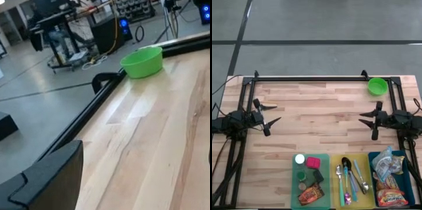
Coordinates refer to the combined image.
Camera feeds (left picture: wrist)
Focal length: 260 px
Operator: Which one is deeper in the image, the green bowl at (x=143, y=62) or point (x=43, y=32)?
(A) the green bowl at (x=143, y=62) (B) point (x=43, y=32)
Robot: B
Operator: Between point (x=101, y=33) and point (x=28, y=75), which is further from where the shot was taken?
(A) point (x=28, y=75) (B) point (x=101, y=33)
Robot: A
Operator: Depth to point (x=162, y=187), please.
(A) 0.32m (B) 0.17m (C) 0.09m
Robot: A
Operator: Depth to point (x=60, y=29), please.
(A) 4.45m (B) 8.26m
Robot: A
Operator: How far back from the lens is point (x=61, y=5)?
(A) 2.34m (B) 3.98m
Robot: B
